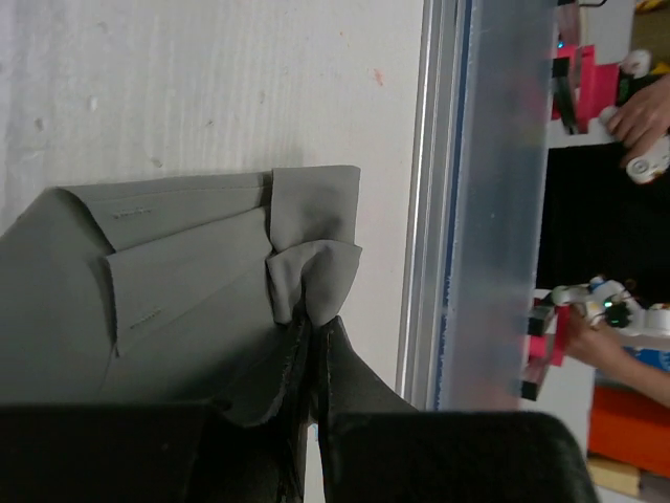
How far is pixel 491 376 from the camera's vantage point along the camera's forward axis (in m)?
0.456

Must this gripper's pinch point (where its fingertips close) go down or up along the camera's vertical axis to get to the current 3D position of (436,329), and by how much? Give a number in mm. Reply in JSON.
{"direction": "down", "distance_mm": 27}

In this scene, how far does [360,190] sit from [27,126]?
0.421 feet

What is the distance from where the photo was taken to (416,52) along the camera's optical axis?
223 mm

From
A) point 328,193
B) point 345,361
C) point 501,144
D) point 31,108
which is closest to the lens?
point 31,108

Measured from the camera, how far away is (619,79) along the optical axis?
0.877 metres

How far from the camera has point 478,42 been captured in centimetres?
30.4

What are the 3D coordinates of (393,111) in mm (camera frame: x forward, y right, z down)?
(205, 26, -72)

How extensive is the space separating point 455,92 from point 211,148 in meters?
0.209

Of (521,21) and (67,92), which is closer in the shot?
(67,92)

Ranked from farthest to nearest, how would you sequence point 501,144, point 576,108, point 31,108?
point 576,108 → point 501,144 → point 31,108

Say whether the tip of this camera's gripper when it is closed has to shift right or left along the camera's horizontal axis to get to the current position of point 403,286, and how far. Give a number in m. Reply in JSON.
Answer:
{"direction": "right", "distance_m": 0.044}

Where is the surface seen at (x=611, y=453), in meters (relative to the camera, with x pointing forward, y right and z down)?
(1.697, 1.136, 0.833)

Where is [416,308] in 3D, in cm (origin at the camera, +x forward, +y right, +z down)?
(25.1, 4.6, 3.3)

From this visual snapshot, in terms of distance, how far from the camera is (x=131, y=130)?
0.092m

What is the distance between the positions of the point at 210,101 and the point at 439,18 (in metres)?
0.189

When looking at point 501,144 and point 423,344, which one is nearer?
point 423,344

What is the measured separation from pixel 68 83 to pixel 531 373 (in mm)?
757

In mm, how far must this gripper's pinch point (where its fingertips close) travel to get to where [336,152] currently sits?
68

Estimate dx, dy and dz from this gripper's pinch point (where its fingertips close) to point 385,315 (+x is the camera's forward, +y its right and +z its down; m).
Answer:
(0.072, 0.032, 0.008)

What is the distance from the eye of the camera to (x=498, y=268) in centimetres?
43.5

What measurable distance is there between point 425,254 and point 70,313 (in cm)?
20.1

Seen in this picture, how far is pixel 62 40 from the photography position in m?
0.079

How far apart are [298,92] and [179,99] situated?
0.050 meters

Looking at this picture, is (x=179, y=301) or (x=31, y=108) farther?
(x=179, y=301)

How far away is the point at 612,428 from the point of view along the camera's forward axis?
169.9 cm

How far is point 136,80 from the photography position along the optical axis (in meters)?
0.092
